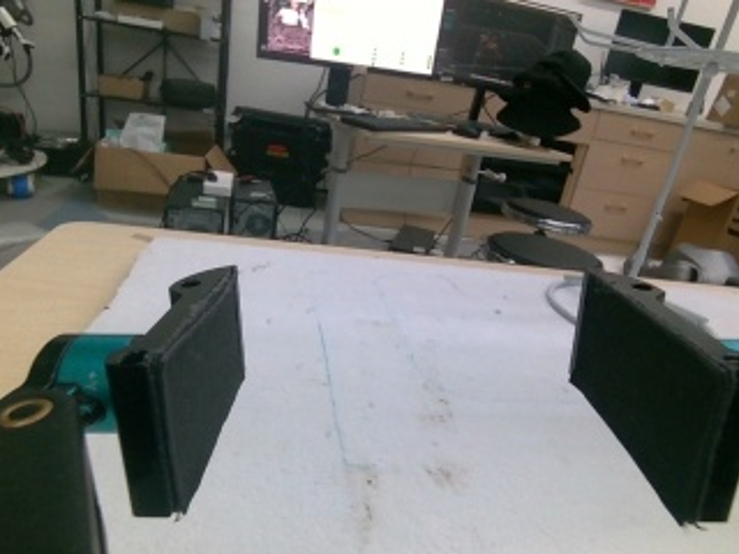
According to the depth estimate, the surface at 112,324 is 11.6 inches from the camera.
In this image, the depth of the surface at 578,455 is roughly 9.9 inches.
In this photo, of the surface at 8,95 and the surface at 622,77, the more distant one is the surface at 622,77.
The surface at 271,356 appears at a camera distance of 11.4 inches.
